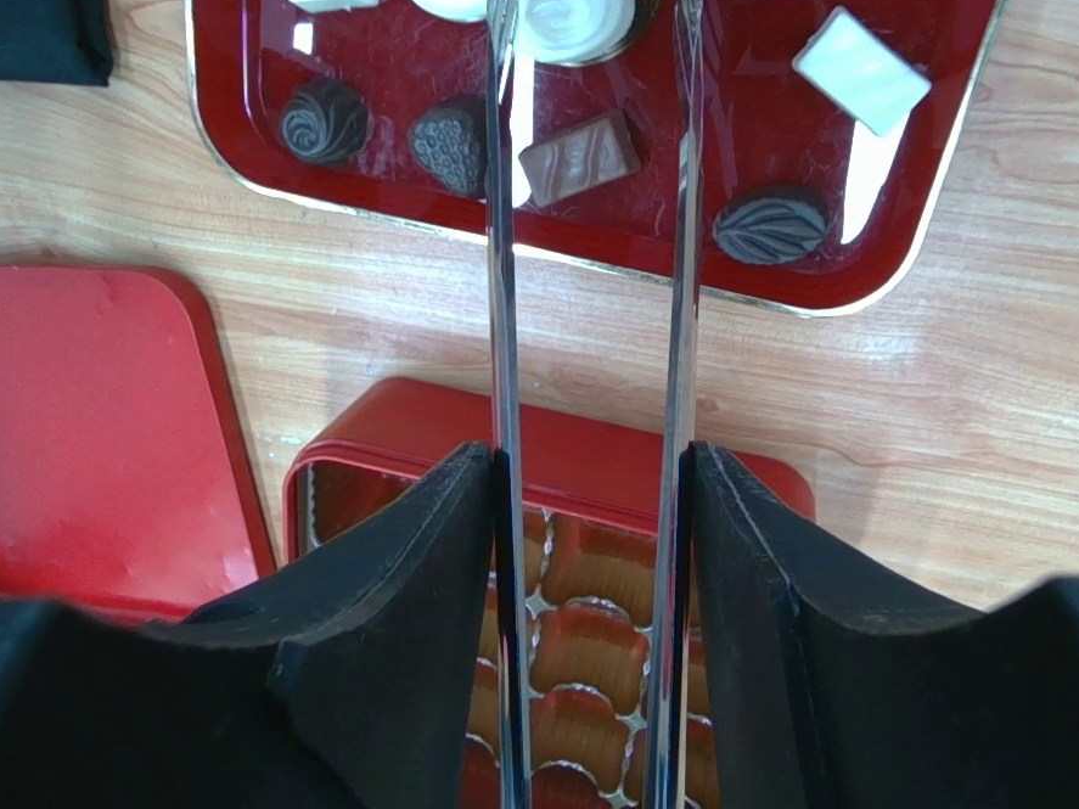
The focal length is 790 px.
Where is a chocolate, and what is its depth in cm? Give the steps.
Location: (579, 155)
Endpoints: (527, 179), (631, 138)
Apparent size = sqrt((631 - 527)^2 + (179 - 138)^2) = 112 px
Real size: about 3.5 cm
Distance = focal length * real size / apparent size = 790 * 3.5 / 112 = 24.7 cm
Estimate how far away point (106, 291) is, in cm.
32.3
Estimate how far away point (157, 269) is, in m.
0.311
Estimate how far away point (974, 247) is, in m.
0.247
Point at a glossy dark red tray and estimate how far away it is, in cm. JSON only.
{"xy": [934, 152], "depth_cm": 22.6}
